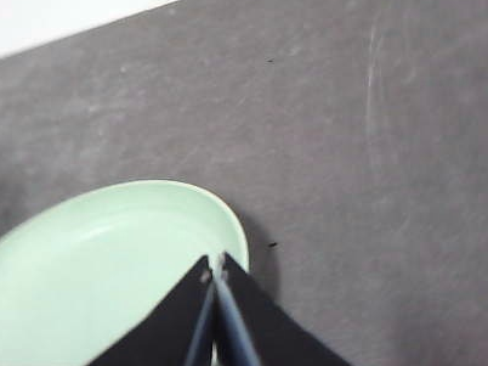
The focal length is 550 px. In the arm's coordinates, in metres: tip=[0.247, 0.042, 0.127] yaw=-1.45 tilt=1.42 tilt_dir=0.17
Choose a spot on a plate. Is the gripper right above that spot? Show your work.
Plate: at (73, 279)
Where the gripper would land: below the image
Gap right in the image ≈ -0.131 m
Gap up in the image ≈ 0.157 m
Image right, in the arm's axes = (cos(yaw), sin(yaw)) = (cos(-1.45), sin(-1.45)) = (0.121, -0.993)
Image up, in the arm's axes = (-sin(yaw), cos(yaw)) = (0.993, 0.121)
Move = gap right * image right + gap up * image up = -0.131 * (0.121, -0.993) + 0.157 * (0.993, 0.121) = (0.140, 0.149) m
Goal = tip + move = (0.247, 0.042) + (0.140, 0.149) = (0.387, 0.191) m
Length of the move = sqrt(0.140^2 + 0.149^2) = 0.204 m
Lined up (within 0.02 m)? 0.204 >= 0.02, so no
